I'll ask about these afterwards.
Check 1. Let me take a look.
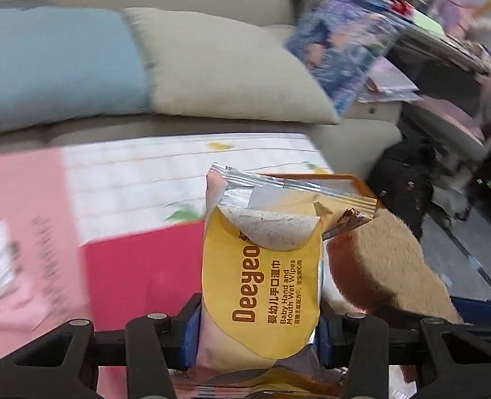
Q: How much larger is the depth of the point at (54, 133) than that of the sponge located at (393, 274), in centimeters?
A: 36 cm
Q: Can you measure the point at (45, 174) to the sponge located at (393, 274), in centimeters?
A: 47 cm
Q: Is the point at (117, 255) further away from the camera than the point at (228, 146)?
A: nope
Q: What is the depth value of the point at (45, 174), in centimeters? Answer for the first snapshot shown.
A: 46 cm
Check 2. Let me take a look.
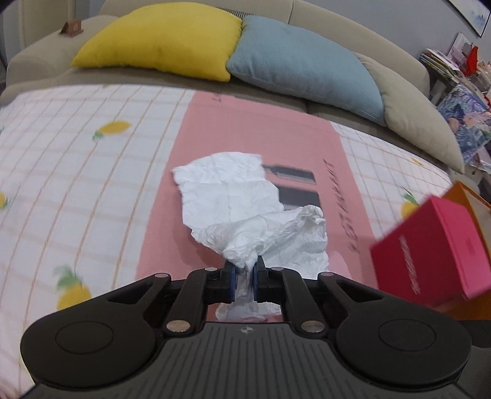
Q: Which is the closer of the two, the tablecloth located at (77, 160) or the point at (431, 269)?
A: the point at (431, 269)
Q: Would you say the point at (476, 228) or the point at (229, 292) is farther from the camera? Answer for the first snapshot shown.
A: the point at (476, 228)
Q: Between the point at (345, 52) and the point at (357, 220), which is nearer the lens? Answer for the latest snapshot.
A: the point at (357, 220)
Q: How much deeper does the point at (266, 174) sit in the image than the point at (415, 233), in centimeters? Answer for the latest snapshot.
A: 11 cm
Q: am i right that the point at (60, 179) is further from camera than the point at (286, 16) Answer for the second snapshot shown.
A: nope
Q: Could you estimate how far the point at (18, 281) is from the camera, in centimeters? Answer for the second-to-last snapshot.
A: 33 cm
